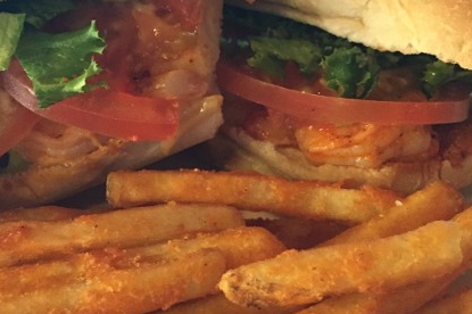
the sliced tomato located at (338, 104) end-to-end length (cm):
7
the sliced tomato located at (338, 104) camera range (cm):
30
